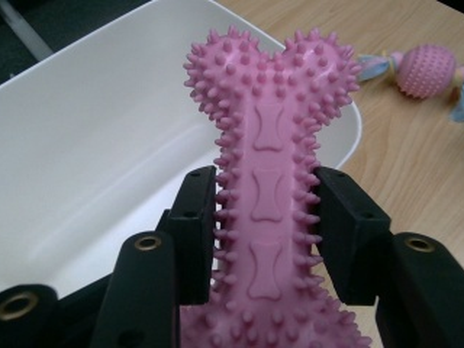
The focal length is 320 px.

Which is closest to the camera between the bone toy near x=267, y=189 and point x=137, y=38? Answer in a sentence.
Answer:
Checking the bone toy near x=267, y=189 against point x=137, y=38, the one with less depth is the bone toy near x=267, y=189.
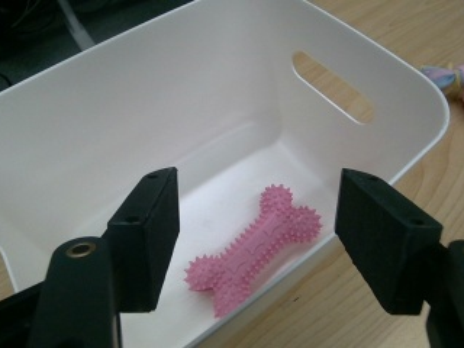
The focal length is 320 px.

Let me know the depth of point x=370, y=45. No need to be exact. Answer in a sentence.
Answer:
From the look of it, point x=370, y=45 is 19cm from the camera.
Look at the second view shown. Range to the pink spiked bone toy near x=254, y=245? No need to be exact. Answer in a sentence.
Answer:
Relative to the camera, the pink spiked bone toy near x=254, y=245 sits at a depth of 25cm.
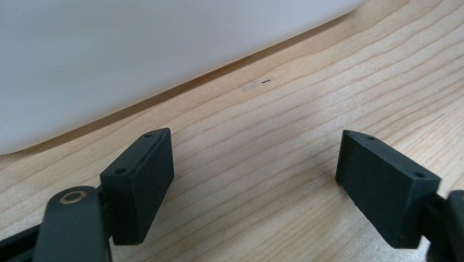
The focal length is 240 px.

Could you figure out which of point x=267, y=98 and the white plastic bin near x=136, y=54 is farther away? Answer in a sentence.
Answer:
Depth comparison of point x=267, y=98 and the white plastic bin near x=136, y=54: the farther is point x=267, y=98.
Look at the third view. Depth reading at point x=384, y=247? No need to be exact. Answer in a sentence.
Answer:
The image puts point x=384, y=247 at a depth of 9cm.
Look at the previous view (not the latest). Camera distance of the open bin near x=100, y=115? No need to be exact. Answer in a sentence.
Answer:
Looking through the camera, the open bin near x=100, y=115 is about 24cm away.
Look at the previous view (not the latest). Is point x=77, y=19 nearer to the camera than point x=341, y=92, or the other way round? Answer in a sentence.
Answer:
Of point x=341, y=92 and point x=77, y=19, nearest the camera position is point x=341, y=92.
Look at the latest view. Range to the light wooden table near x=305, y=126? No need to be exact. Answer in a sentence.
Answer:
Along the camera's viewing axis, the light wooden table near x=305, y=126 is 12cm out.
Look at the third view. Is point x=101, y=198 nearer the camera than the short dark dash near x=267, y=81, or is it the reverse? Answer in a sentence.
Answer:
Depth-wise, of point x=101, y=198 and the short dark dash near x=267, y=81, the nearer is point x=101, y=198.
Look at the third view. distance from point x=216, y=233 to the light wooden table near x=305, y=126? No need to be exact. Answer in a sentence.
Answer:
The Euclidean distance from point x=216, y=233 to the light wooden table near x=305, y=126 measures 7cm.
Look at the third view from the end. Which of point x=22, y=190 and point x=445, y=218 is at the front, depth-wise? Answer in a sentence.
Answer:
Weighing point x=22, y=190 against point x=445, y=218 for camera distance, the nearer is point x=22, y=190.
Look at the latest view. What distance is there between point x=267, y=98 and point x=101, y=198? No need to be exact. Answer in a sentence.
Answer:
In the real scene, point x=267, y=98 and point x=101, y=198 are separated by 9cm, point to point.
